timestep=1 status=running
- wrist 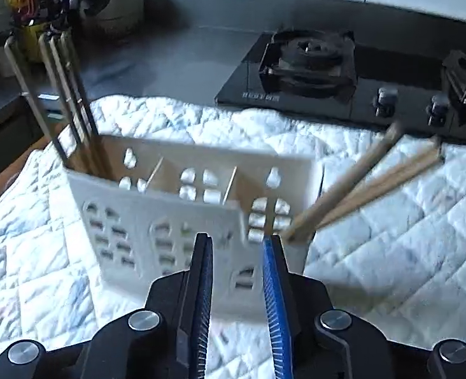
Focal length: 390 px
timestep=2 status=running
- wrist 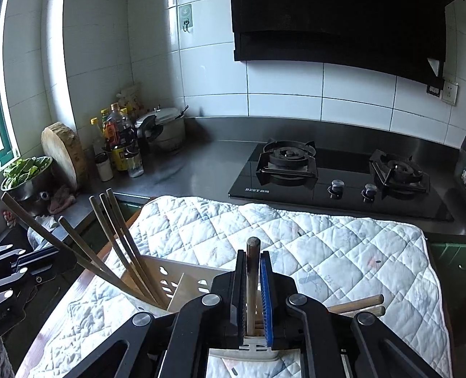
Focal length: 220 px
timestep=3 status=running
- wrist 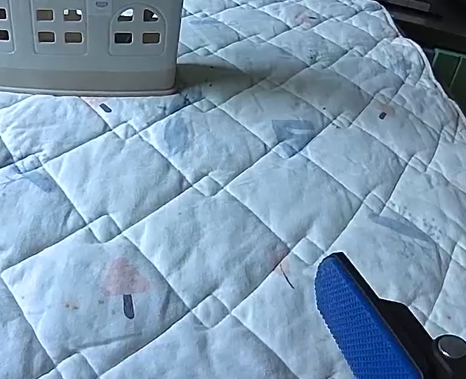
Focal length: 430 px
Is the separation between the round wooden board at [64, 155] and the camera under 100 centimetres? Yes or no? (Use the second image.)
Yes.
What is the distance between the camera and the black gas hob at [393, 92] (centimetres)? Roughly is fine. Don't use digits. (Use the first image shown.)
Sixty-eight centimetres.
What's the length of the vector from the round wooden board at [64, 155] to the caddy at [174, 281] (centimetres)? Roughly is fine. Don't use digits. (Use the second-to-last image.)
Seventy-one centimetres.
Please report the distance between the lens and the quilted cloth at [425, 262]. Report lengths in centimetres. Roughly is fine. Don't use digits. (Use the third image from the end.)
Thirty-eight centimetres.
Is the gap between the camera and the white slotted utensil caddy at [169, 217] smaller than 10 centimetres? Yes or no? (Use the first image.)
No.
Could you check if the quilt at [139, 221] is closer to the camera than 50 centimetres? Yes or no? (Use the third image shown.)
Yes.
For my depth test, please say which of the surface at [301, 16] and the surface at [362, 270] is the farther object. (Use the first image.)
The surface at [301, 16].
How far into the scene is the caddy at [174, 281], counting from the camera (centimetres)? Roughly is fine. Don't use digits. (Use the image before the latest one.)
Twenty-six centimetres.
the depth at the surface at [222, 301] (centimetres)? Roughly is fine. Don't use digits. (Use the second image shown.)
Eight centimetres.
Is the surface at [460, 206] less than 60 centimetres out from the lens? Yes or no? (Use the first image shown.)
Yes.
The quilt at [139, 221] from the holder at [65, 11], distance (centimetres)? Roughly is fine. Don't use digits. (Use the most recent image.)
Seventeen centimetres.
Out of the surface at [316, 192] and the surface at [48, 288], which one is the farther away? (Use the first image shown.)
The surface at [48, 288].
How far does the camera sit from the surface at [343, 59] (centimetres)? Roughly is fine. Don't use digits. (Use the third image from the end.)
Seventy-seven centimetres.
